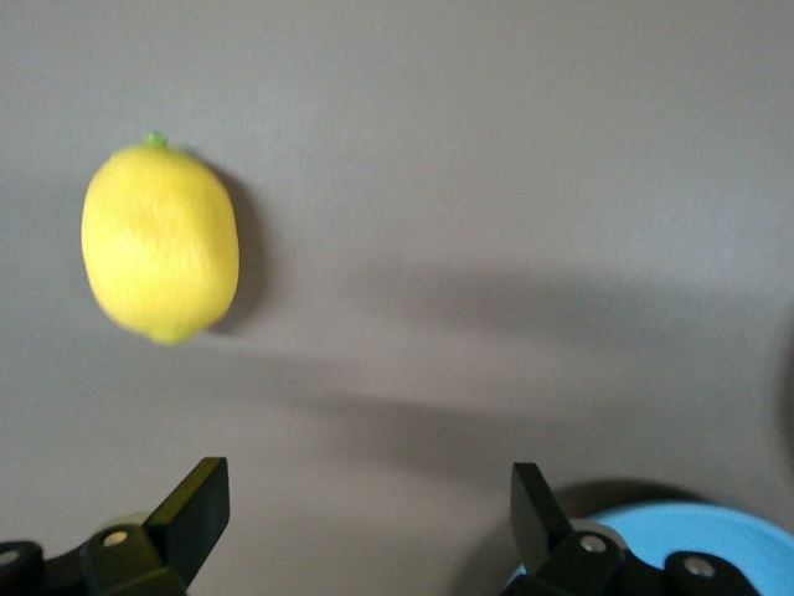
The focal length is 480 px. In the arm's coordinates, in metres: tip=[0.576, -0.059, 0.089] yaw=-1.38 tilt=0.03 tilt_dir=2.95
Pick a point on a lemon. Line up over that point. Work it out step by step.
Lemon: pixel (160, 240)
Going straight down, the gripper lands at: (383, 399)
Error right in the picture ≈ -0.084 m
Error up in the picture ≈ 0.086 m
Picture right, in the arm's axes = (cos(yaw), sin(yaw)) = (cos(-1.38), sin(-1.38)) = (0.190, -0.982)
Picture up, in the arm's axes = (-sin(yaw), cos(yaw)) = (0.982, 0.190)
Move = error right × picture right + error up × picture up = -0.084 × (0.190, -0.982) + 0.086 × (0.982, 0.190) = (0.068, 0.099) m
Goal = tip + move = (0.576, -0.059) + (0.068, 0.099) = (0.644, 0.040) m
Length of the move = √(0.068² + 0.099²) = 0.120 m
Already lined up (within 0.02 m)? 0.120 ≥ 0.02, so no
